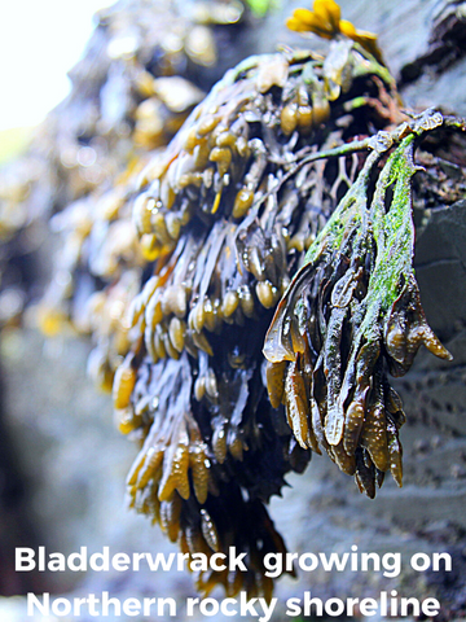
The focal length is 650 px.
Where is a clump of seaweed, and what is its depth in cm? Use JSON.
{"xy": [355, 319], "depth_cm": 29.7}
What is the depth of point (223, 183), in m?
0.364
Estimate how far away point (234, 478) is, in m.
0.380
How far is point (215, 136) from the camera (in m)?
0.363
